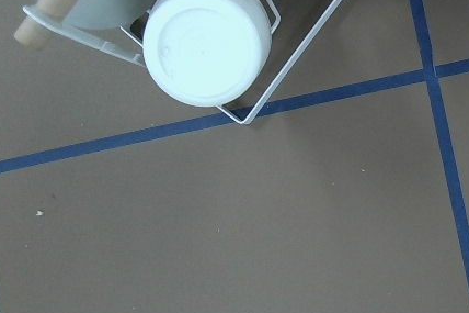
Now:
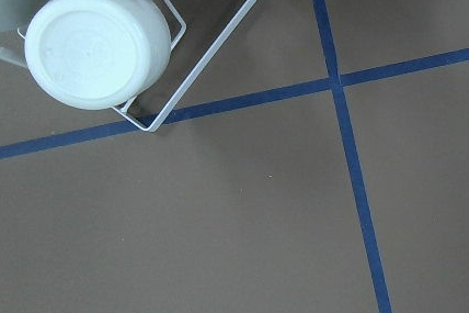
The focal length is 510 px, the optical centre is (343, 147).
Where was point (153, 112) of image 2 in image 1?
[248, 105]
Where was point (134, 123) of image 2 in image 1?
[229, 116]
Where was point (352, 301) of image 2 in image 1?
[445, 299]
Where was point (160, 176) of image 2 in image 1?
[254, 167]
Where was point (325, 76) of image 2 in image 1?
[420, 67]
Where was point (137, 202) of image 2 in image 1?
[232, 193]
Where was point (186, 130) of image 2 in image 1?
[280, 122]
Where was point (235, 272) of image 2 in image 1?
[326, 265]
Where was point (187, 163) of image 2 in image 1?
[281, 155]
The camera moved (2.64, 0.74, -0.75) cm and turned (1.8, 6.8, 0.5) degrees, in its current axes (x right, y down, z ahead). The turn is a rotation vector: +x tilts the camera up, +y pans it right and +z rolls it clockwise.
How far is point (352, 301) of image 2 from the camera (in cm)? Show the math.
Same point in image 1: (445, 299)
Lens distortion: small
With the camera's turn undone = (445, 299) rotated by (-1.8, -6.8, -0.5) degrees = (385, 313)
Disparity in x = 385 - 352 = 33 px
Pixels from centre = 385 - 343 = 42 px
Depth = (focal length * move right - pixels from centre * move ahead) / disparity = (510 * 2.64 - 42 * (-0.75)) / 33 = (1346.4 - (-31.5)) / 33 = 1377.9 / 33 = 41.8 cm
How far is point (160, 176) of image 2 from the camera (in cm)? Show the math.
Same point in image 1: (254, 167)
Lens distortion: small
With the camera's turn undone = (254, 167) rotated by (-1.8, -6.8, -0.5) degrees = (190, 185)
Disparity in x = 190 - 160 = 30 px
Pixels from centre = 190 - 343 = -153 px
Depth = (focal length * move right - pixels from centre * move ahead) / disparity = (510 * 2.64 - (-153) * (-0.75)) / 30 = (1346.4 - 114.75) / 30 = 1231.65 / 30 = 41.1 cm
